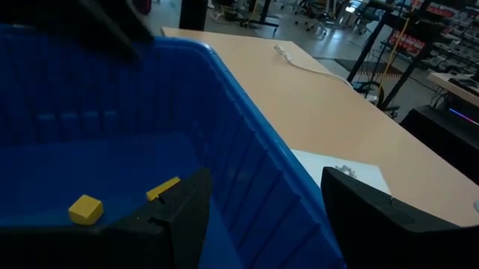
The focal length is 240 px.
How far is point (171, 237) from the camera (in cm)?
6.1
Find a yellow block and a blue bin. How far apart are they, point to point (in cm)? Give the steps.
Yellow block: at (85, 211), depth ≈ 33.8 cm
Blue bin: at (114, 124), depth ≈ 46.9 cm
Offset across the image ≈ 13.2 cm
Depth offset = 46.9 - 33.8 = 13.1 cm
Distance = √(offset across the image² + depth offset²) = √(13.2² + 13.1²) = 18.6 cm
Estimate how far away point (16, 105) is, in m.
0.376
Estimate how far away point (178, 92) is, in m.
0.483
